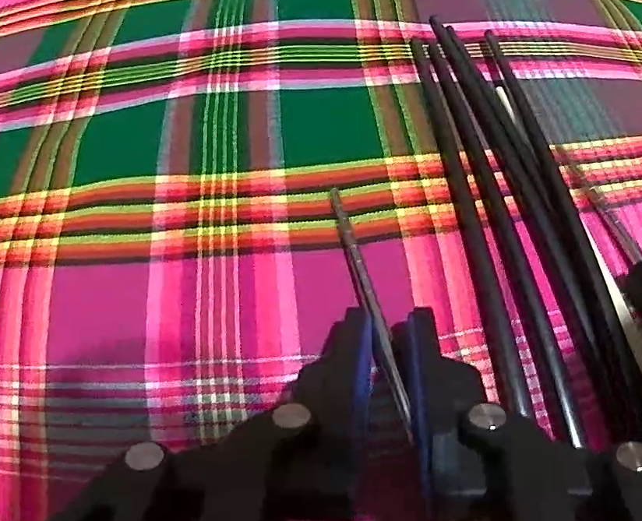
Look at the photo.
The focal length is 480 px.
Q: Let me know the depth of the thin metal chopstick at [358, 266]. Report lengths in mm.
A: 138 millimetres
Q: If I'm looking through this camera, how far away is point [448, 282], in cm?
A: 13.5 centimetres
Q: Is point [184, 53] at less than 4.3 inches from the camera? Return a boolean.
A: false
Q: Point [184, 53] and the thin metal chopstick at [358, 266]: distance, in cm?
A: 11.8 centimetres
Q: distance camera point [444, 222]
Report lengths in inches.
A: 5.7 inches
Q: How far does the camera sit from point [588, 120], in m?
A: 0.163 metres
